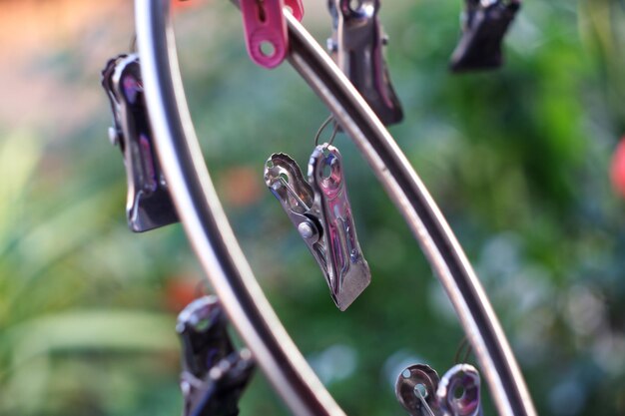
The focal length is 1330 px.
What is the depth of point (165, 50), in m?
0.37
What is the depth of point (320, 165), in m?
0.41
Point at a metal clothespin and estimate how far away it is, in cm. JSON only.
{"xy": [136, 146], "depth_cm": 42.5}
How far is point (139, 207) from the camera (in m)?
0.42
